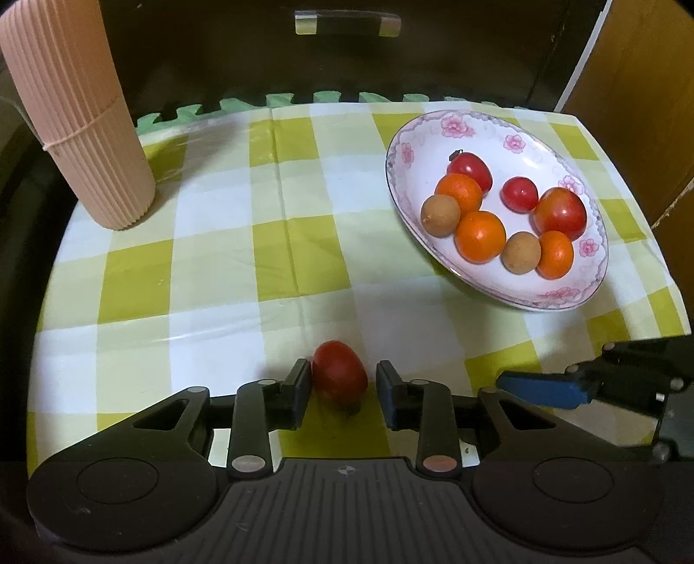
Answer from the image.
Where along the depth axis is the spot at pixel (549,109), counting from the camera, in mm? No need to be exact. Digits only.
305

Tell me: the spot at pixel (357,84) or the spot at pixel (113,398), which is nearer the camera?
spot at pixel (113,398)

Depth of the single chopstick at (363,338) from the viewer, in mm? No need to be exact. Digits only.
not in this picture

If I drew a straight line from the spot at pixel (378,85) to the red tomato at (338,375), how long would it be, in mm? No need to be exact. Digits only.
284

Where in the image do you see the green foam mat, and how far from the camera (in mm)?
(277,101), 266 mm

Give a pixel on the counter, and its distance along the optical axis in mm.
(260,242), 202 mm

